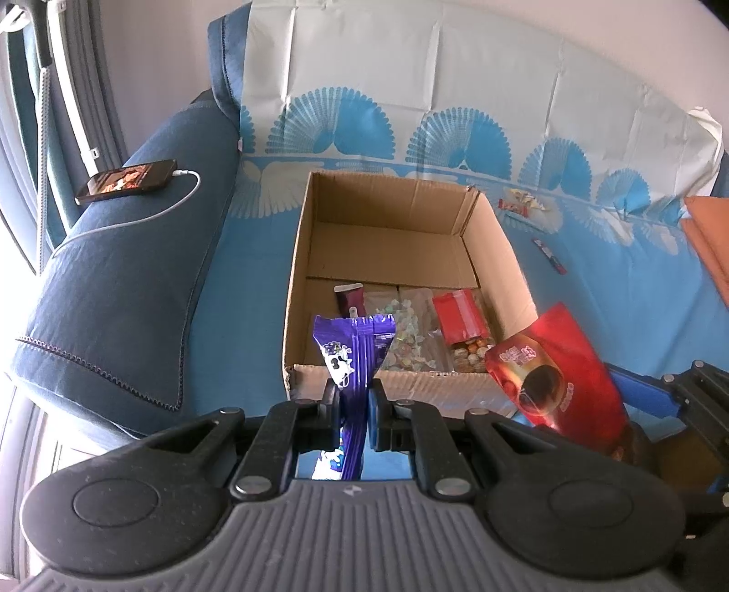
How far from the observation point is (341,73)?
59.1cm

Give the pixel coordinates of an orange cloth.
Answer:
[706,237]

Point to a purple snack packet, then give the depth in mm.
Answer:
[353,351], 147 mm

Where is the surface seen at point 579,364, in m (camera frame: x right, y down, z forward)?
(0.118, 0.031, 0.148)

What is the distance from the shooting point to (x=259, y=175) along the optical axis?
65.8 cm

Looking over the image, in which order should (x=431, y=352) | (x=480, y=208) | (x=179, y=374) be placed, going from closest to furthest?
(x=179, y=374)
(x=431, y=352)
(x=480, y=208)

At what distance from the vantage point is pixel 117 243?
0.325 m

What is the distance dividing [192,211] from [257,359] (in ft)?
0.783

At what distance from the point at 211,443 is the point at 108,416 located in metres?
0.275

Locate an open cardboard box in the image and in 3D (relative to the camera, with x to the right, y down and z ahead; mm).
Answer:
(401,219), at (79, -147, 566)

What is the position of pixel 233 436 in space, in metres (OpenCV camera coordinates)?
(-0.032, 0.035, 0.081)

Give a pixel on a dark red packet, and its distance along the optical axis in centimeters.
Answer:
(350, 298), 45.7 centimeters

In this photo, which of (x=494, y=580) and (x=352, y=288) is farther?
(x=352, y=288)

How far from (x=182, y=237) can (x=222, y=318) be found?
0.427 feet

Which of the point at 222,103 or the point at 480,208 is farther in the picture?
the point at 222,103

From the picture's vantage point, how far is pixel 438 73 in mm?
600

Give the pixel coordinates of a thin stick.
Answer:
(549, 255)

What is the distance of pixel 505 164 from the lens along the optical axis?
0.722 m

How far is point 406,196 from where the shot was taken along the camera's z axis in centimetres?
53.1

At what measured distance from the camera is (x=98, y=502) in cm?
4.2

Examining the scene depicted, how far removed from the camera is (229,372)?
1.355 feet

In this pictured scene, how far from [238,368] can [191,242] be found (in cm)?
19.5

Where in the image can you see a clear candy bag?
[410, 337]
